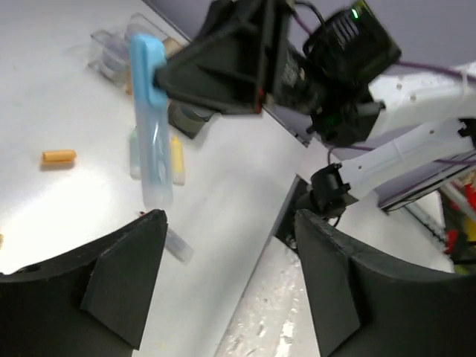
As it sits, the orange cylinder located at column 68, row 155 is 0.020m tall.
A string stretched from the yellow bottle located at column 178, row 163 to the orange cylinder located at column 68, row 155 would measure 0.174m.
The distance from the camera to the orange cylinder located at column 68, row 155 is 0.410m.
